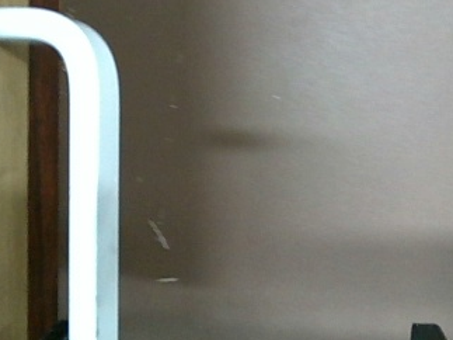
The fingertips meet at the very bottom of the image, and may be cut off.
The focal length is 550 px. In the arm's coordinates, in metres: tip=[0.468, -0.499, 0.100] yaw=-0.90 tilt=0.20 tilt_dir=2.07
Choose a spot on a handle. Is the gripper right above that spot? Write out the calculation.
Handle: at (94, 208)
Where the gripper would land: (309, 242)
Error right in the picture ~ -0.026 m
Error up in the picture ~ 0.046 m
Picture right, in the arm's axes = (cos(yaw), sin(yaw)) = (cos(-0.90), sin(-0.90)) = (0.622, -0.783)
Picture up, in the arm's axes = (-sin(yaw), cos(yaw)) = (0.783, 0.622)
Move = error right * picture right + error up * picture up = -0.026 * (0.622, -0.783) + 0.046 * (0.783, 0.622) = (0.020, 0.049) m
New position = tip + move = (0.468, -0.499) + (0.020, 0.049) = (0.488, -0.450) m
Length of the move = sqrt(0.020**2 + 0.049**2) = 0.053 m
Lined up (within 0.02 m)? 0.053 >= 0.02, so no
